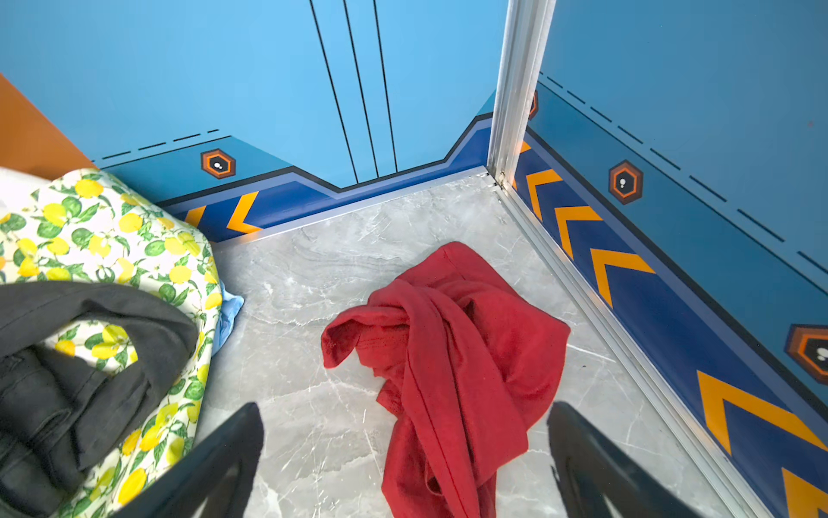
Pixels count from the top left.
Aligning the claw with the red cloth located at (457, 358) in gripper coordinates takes 4.6cm to the right and 9.8cm down.
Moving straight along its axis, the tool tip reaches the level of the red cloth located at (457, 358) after 11.7cm.
